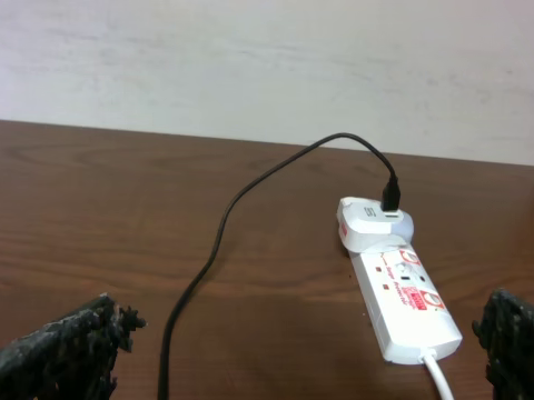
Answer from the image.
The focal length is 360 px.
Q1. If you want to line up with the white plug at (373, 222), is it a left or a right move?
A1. Right.

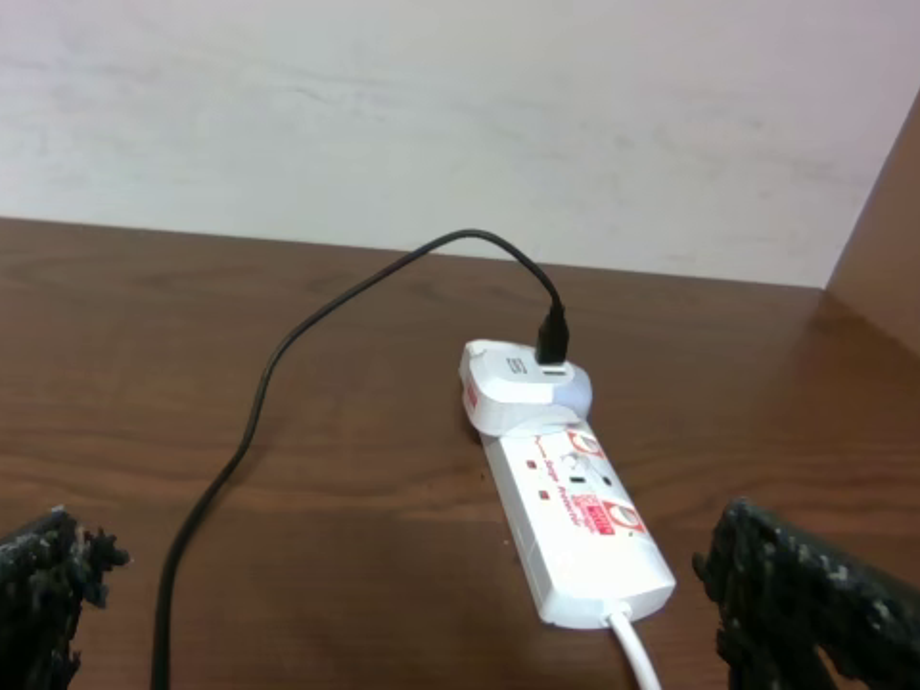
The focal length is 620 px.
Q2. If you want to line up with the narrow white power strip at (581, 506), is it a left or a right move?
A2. Right.

